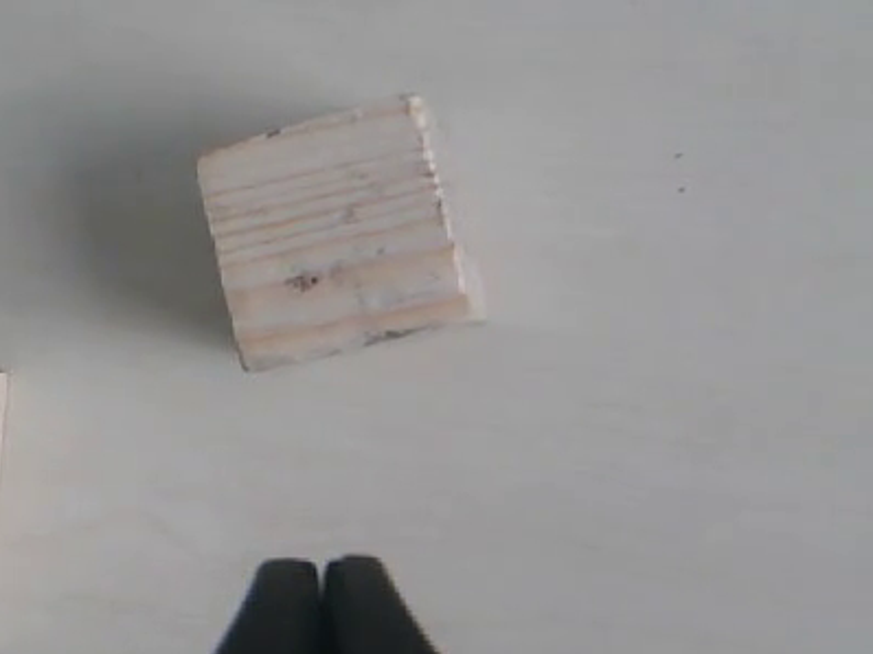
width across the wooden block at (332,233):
5 centimetres
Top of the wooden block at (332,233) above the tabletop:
5 centimetres
